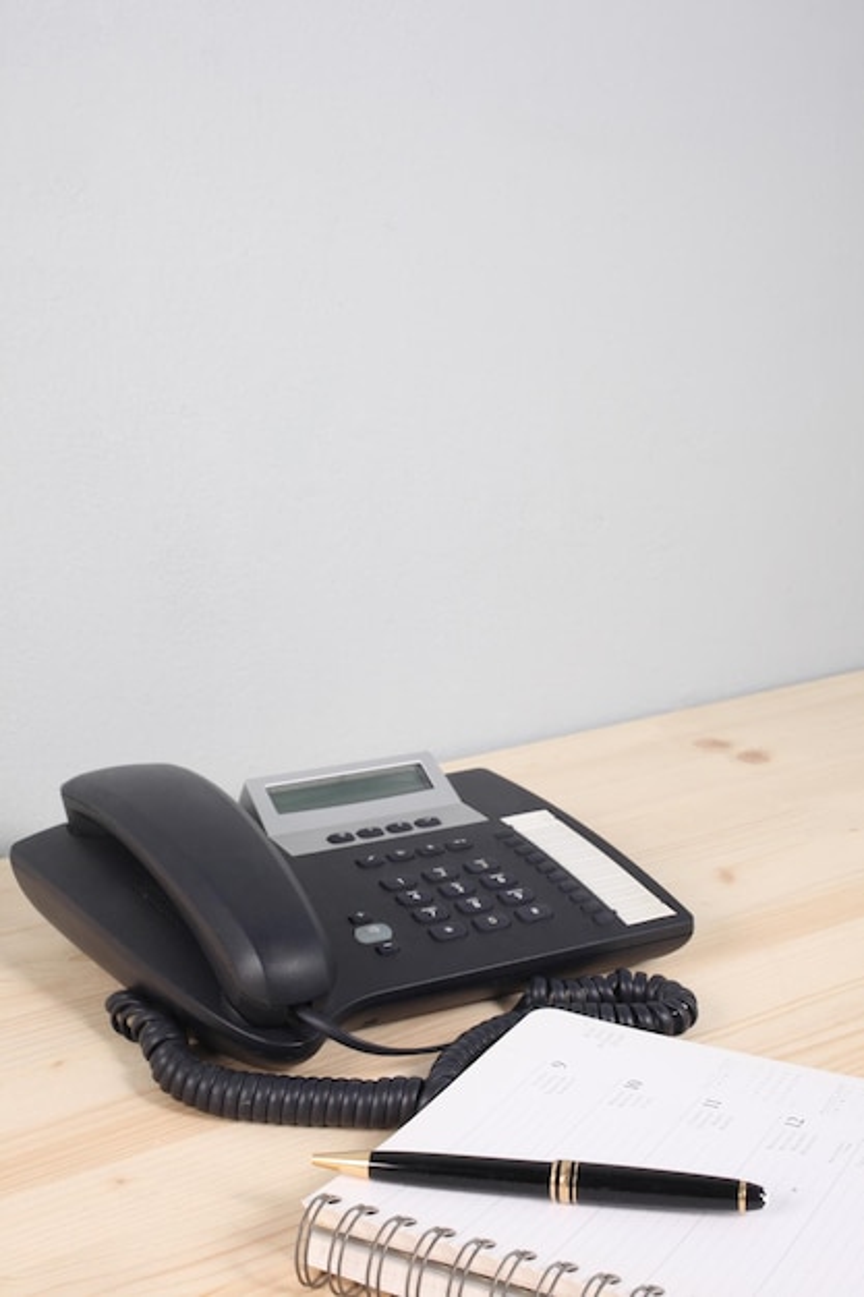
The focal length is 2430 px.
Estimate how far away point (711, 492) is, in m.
1.237
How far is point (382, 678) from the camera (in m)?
1.140
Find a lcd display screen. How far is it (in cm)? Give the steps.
Position in the image: (351, 788)
Opposite edges: (270, 798), (427, 777)
Apparent size = sqrt((427 - 270)^2 + (798 - 777)^2) = 158 px
Actual size: about 6.4 cm
Depth = focal length * actual size / apparent size = 2430 * 6.4 / 158 = 98.4 cm
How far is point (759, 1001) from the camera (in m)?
0.866
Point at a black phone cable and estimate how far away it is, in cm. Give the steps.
Position in the image: (388, 1090)
Opposite edges: (156, 1082), (695, 1007)
Apparent size = sqrt((695 - 156)^2 + (1082 - 1007)^2) = 544 px
Actual size: about 17.8 cm
Depth = focal length * actual size / apparent size = 2430 * 17.8 / 544 = 79.5 cm
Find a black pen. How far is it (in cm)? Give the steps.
Position in the image: (554, 1182)
Opposite edges: (313, 1157), (761, 1198)
Apparent size = sqrt((761 - 313)^2 + (1198 - 1157)^2) = 450 px
Actual size: about 13.2 cm
Depth = focal length * actual size / apparent size = 2430 * 13.2 / 450 = 71.3 cm
